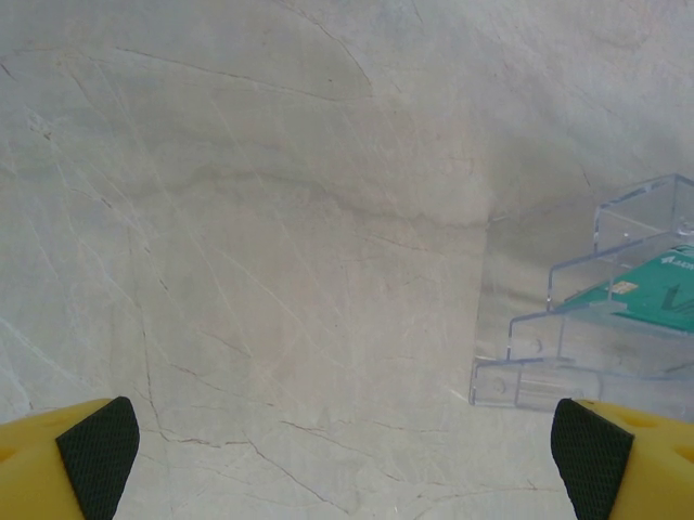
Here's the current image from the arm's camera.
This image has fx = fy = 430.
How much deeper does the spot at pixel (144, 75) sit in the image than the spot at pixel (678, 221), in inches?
1.0

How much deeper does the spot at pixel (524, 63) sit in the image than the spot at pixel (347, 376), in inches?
2.5

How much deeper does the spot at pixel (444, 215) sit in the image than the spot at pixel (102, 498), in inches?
5.9

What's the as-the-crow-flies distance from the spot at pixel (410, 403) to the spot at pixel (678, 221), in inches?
5.4

